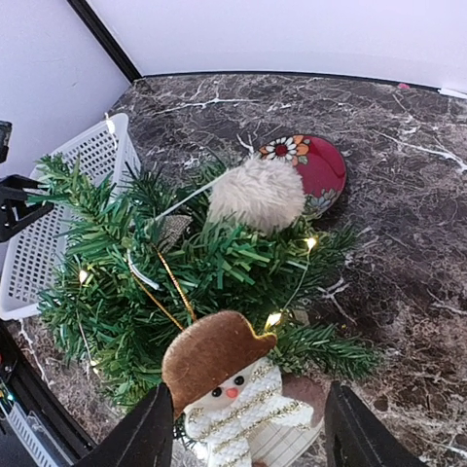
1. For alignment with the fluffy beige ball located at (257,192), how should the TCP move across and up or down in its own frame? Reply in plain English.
The offset is 0.4 centimeters right and 3.2 centimeters up.
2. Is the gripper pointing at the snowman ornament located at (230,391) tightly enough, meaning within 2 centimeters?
no
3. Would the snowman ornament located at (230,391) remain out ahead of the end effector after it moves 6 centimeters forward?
no
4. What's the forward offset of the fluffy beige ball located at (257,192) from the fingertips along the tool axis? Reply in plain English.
I'd say 10.6 centimeters.
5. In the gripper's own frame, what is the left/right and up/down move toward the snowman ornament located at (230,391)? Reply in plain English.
The alignment correction needed for the snowman ornament located at (230,391) in gripper coordinates is 0.9 centimeters left and 4.0 centimeters down.
